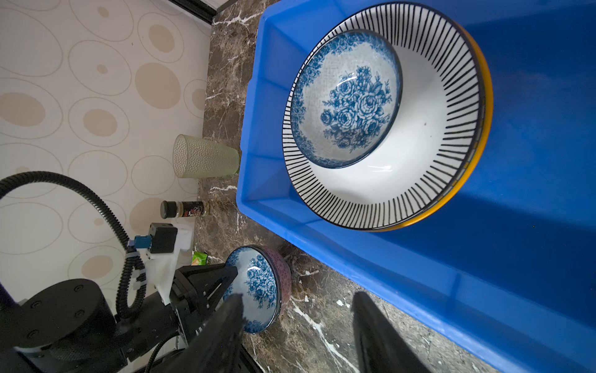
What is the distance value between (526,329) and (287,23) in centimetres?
33.8

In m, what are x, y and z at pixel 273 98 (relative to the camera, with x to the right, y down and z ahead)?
(-0.034, -0.112, 0.292)

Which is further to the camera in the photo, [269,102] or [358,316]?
[269,102]

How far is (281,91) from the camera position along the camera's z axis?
0.974 feet

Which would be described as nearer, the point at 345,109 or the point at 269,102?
the point at 345,109

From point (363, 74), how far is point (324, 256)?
174mm

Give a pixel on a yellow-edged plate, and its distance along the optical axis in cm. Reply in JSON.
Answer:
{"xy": [483, 106], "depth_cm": 14.6}

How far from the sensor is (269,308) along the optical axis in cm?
32.8

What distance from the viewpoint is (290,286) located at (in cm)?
33.6

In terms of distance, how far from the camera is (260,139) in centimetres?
29.3

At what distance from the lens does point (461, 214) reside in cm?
19.9

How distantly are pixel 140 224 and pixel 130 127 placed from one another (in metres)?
0.246

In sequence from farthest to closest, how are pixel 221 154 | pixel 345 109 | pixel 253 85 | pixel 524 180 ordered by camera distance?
pixel 221 154
pixel 253 85
pixel 345 109
pixel 524 180

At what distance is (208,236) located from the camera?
57.2cm

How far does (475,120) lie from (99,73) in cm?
68.9

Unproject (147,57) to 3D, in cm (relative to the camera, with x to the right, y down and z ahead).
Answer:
(-38.2, -30.2, 52.7)

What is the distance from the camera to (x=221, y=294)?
0.328 meters

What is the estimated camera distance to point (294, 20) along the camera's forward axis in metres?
0.245
